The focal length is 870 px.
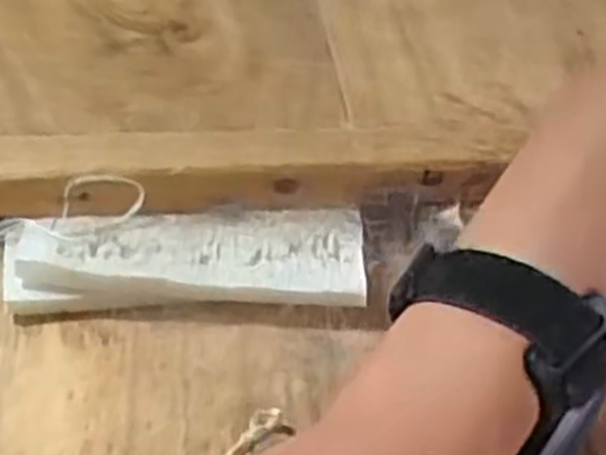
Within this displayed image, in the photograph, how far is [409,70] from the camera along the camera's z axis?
1.383 ft

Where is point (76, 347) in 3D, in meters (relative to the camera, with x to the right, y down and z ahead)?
(-0.092, 0.049, 0.345)

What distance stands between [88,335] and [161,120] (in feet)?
0.337

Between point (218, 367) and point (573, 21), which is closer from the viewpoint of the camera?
point (218, 367)

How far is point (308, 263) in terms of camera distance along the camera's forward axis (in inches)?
14.38

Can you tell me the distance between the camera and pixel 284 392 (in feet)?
1.140

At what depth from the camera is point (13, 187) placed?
356 millimetres

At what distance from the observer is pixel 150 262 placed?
1.148ft

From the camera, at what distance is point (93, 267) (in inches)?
13.58

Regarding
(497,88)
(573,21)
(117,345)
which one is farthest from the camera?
(573,21)

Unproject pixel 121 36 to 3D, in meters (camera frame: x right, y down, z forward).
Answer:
(-0.090, -0.095, 0.428)

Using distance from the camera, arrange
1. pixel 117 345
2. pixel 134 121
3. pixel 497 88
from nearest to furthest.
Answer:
pixel 117 345, pixel 134 121, pixel 497 88

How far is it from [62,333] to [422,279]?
154mm

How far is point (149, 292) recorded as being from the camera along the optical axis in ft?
1.145

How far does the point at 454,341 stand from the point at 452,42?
0.729 ft

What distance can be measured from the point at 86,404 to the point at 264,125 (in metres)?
0.146

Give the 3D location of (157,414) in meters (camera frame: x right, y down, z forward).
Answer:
(-0.056, 0.072, 0.330)

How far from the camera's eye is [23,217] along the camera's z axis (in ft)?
1.198

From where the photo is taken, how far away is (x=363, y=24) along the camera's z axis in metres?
0.442

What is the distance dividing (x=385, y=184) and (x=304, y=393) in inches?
3.84

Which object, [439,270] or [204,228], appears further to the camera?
[204,228]

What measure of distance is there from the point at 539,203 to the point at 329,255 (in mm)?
100

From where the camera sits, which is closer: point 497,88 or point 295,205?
point 295,205
